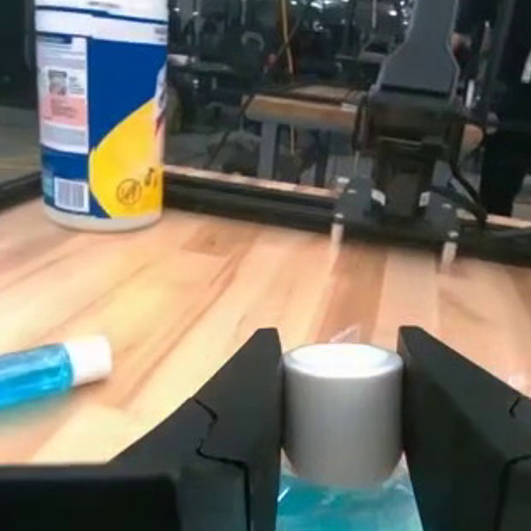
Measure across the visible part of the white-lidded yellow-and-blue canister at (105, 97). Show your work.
Real size: about 10.2 cm
Edge pixels: (38, 97), (164, 97)
Apparent size = 164 - 38 = 126 px
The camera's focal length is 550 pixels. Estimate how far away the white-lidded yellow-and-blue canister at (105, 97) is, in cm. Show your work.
Depth = focal length * real size / apparent size = 550 * 10.2 / 126 = 44.5 cm
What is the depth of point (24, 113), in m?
5.156
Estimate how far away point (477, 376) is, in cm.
8.3
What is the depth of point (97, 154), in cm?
45.8
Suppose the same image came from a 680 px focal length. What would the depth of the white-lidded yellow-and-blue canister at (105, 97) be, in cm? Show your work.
Depth = focal length * real size / apparent size = 680 * 10.2 / 126 = 55.0 cm
